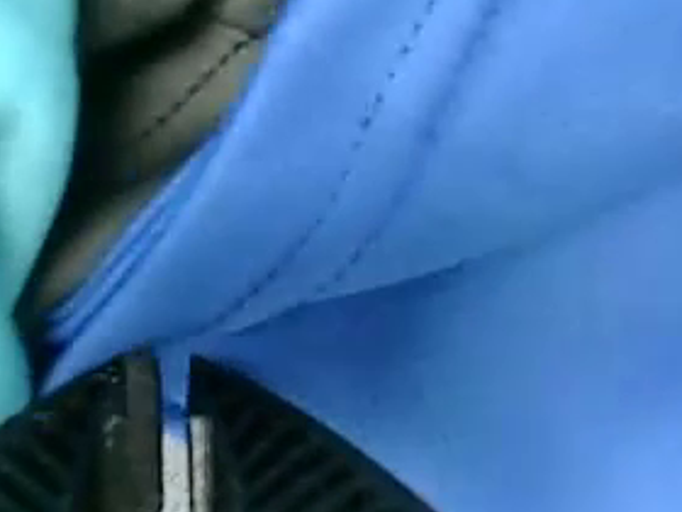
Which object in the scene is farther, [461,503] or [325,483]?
[461,503]

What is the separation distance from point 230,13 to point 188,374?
0.135ft

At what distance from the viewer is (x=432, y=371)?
0.136 meters

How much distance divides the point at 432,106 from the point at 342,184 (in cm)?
1.2

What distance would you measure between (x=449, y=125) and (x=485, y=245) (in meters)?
0.018

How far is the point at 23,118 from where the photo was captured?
0.288 ft

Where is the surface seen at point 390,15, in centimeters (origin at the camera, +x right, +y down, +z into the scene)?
(0.5, -2.3, 10.8)

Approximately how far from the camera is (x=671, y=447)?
14.3cm

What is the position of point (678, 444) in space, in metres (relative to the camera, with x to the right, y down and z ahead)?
(0.041, 0.023, 0.143)

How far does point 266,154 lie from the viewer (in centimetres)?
11.1

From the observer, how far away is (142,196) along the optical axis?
116 mm

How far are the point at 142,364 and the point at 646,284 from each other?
0.194 feet

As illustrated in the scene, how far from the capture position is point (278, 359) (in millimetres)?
133

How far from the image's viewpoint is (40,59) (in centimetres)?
8.5

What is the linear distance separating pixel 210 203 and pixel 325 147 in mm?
13

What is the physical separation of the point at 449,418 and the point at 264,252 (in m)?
0.036

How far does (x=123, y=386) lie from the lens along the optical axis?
118 mm

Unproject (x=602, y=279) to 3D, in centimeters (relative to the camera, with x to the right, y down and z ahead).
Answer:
(3.0, 0.3, 13.4)

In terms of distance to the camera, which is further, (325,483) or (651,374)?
(651,374)

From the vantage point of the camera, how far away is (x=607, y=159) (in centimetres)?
12.2
